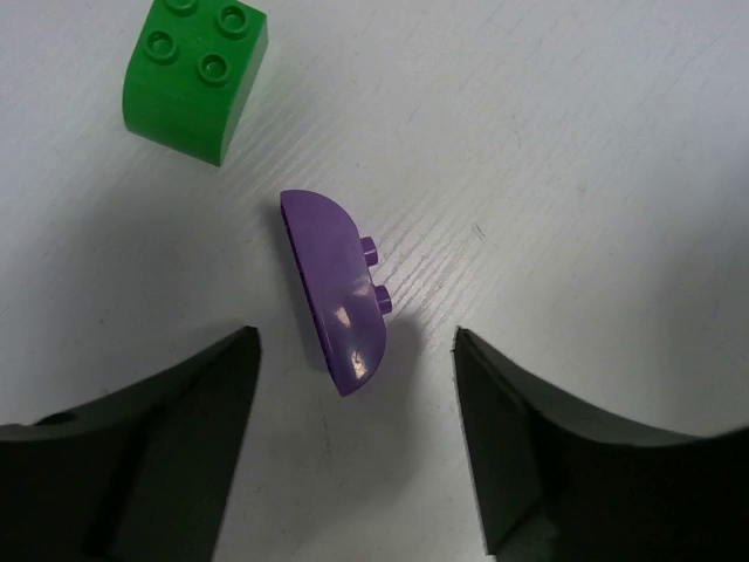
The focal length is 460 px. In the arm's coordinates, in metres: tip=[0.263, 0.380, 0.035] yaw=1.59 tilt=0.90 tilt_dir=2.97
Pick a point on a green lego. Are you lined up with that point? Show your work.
Green lego: at (199, 52)
Going straight down, the gripper lands at: (355, 339)
Error right in the picture ≈ -0.049 m
Error up in the picture ≈ 0.088 m
Picture right, in the arm's axes = (cos(yaw), sin(yaw)) = (cos(1.59), sin(1.59)) = (-0.019, 1.000)
Picture up, in the arm's axes = (-sin(yaw), cos(yaw)) = (-1.000, -0.019)
Move = error right * picture right + error up * picture up = -0.049 * (-0.019, 1.000) + 0.088 * (-1.000, -0.019) = (-0.087, -0.051) m
New position = tip + move = (0.263, 0.380) + (-0.087, -0.051) = (0.176, 0.329) m
Length of the move = sqrt((-0.087)^2 + (-0.051)^2) = 0.101 m
Lined up (within 0.02 m)? 0.101 >= 0.02, so no
